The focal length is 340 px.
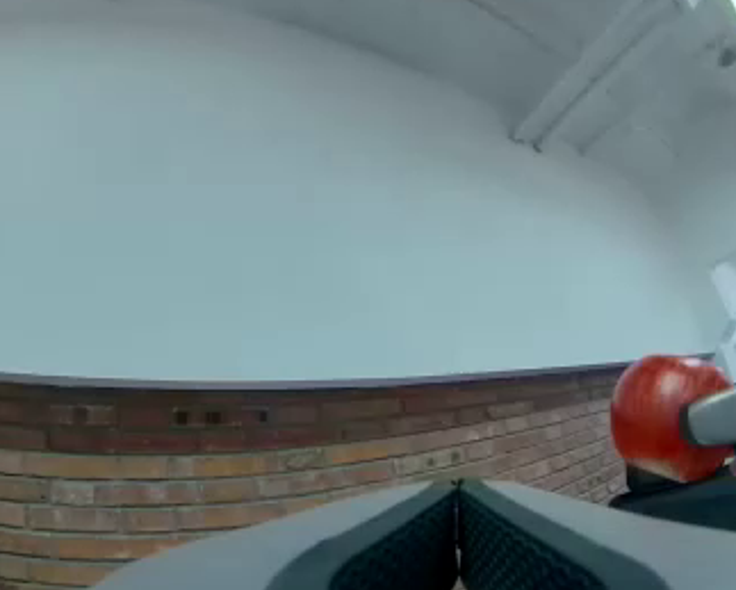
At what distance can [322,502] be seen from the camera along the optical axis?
2.574 ft

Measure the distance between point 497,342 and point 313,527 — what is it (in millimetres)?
1040

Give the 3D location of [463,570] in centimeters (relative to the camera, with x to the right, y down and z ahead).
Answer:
(2.7, 9.3, 9.1)

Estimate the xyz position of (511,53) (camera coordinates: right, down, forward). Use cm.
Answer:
(72.0, -137.5, 160.8)

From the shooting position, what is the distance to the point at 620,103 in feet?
5.880

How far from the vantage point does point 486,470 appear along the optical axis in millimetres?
947

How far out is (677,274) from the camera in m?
2.022

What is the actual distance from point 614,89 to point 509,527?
2660 millimetres

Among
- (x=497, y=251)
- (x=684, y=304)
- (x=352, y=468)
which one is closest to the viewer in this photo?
(x=352, y=468)

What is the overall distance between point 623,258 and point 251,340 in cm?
199.1

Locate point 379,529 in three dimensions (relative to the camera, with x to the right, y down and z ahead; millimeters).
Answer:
(0, 60, 78)

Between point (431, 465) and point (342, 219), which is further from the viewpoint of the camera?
point (342, 219)

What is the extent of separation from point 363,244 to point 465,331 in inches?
15.76

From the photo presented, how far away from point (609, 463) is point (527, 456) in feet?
1.627

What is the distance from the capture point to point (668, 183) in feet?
7.460

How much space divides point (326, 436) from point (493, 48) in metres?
2.017

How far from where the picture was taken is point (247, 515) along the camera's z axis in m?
0.721

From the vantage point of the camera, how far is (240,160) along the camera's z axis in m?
1.001

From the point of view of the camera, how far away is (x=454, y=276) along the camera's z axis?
1089 millimetres

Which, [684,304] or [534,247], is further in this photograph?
[684,304]

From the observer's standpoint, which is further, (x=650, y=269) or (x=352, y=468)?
(x=650, y=269)

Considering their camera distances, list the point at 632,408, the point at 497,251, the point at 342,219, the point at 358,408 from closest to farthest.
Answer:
the point at 632,408
the point at 358,408
the point at 342,219
the point at 497,251

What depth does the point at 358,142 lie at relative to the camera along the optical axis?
1.226 m
